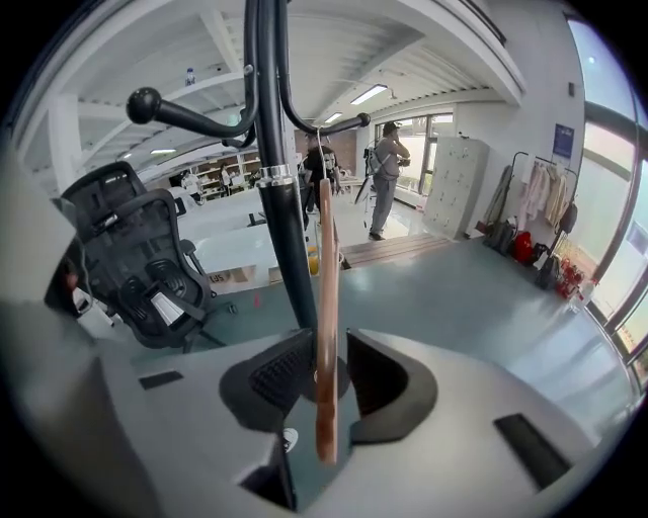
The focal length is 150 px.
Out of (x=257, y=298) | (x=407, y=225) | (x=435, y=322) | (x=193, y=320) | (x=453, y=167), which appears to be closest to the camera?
(x=193, y=320)

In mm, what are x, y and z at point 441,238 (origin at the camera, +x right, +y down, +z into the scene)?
(1967, -310, 2185)

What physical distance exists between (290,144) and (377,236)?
6.933 feet

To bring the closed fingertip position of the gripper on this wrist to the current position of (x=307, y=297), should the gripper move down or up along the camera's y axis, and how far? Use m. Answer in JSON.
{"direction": "down", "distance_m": 0.027}

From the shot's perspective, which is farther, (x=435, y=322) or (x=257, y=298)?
(x=257, y=298)

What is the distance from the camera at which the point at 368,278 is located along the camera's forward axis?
1.421 metres

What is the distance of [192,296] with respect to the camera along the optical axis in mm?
657

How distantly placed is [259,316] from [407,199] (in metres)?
4.631

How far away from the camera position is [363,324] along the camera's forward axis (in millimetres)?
1028

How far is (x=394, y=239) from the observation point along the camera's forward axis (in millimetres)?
2228

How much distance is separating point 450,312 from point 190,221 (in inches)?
87.57

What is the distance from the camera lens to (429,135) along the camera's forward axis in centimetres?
277.7

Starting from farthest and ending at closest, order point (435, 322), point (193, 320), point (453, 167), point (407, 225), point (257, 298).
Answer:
point (407, 225) → point (453, 167) → point (257, 298) → point (435, 322) → point (193, 320)

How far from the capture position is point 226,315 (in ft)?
3.624

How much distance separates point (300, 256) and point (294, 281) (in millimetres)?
52

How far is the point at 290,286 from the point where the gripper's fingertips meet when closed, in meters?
0.171

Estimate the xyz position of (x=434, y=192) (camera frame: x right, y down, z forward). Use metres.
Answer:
(2.269, -1.317, 2.610)

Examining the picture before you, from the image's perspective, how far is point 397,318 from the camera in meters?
1.039

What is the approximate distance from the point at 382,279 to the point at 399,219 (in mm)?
2450

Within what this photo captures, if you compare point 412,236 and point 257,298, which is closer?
point 257,298

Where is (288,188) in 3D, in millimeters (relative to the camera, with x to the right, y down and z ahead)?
(-44, -84, 176)

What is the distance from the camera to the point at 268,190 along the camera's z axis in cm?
17.5

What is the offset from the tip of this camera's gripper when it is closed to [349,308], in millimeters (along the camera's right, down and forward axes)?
(207, 348, 1046)

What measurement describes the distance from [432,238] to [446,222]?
79.3 cm

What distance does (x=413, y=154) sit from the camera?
348.1 centimetres

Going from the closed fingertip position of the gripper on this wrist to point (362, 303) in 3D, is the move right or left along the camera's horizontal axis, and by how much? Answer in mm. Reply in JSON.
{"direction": "right", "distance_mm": 320}

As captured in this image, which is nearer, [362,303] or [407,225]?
[362,303]
